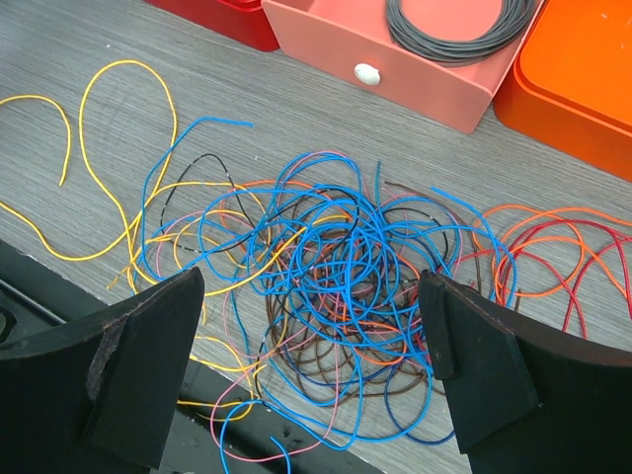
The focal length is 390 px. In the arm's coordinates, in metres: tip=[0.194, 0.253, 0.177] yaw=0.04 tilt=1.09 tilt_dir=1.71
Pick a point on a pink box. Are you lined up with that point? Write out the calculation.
Pink box: pixel (332, 35)
Spot straight below the gripper: (344, 297)
Gap right in the picture: about -0.005 m
Gap up in the picture: about 0.189 m
Picture right, in the arm's axes = (cos(yaw), sin(yaw)) = (cos(0.04), sin(0.04)) = (0.999, 0.040)
Picture up, in the arm's axes = (-sin(yaw), cos(yaw)) = (-0.040, 0.999)
Move = gap right * picture right + gap up * picture up = -0.005 * (0.999, 0.040) + 0.189 * (-0.040, 0.999) = (-0.013, 0.189) m
Target = tip + move = (0.194, 0.253) + (-0.013, 0.189) = (0.181, 0.442) m
Distance to move = sqrt((-0.013)^2 + 0.189^2) = 0.189 m
Lined up (within 0.02 m)? 0.189 >= 0.02, so no
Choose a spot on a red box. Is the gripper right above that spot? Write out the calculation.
Red box: pixel (240, 20)
Spot straight below the gripper: (344, 297)
Gap right in the picture: about -0.085 m
Gap up in the picture: about 0.228 m
Picture right, in the arm's axes = (cos(yaw), sin(yaw)) = (cos(0.04), sin(0.04)) = (0.999, 0.040)
Picture up, in the arm's axes = (-sin(yaw), cos(yaw)) = (-0.040, 0.999)
Move = gap right * picture right + gap up * picture up = -0.085 * (0.999, 0.040) + 0.228 * (-0.040, 0.999) = (-0.094, 0.224) m
Target = tip + move = (0.194, 0.253) + (-0.094, 0.224) = (0.100, 0.477) m
Distance to move = sqrt((-0.094)^2 + 0.224^2) = 0.243 m
Lined up (within 0.02 m)? 0.243 >= 0.02, so no
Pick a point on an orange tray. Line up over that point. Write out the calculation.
Orange tray: pixel (569, 111)
Spot straight below the gripper: (344, 297)
Gap right in the picture: about 0.150 m
Gap up in the picture: about 0.120 m
Picture right, in the arm's axes = (cos(yaw), sin(yaw)) = (cos(0.04), sin(0.04)) = (0.999, 0.040)
Picture up, in the arm's axes = (-sin(yaw), cos(yaw)) = (-0.040, 0.999)
Move = gap right * picture right + gap up * picture up = 0.150 * (0.999, 0.040) + 0.120 * (-0.040, 0.999) = (0.145, 0.126) m
Target = tip + move = (0.194, 0.253) + (0.145, 0.126) = (0.339, 0.379) m
Distance to move = sqrt(0.145^2 + 0.126^2) = 0.192 m
Already lined up (within 0.02 m)? 0.192 >= 0.02, so no
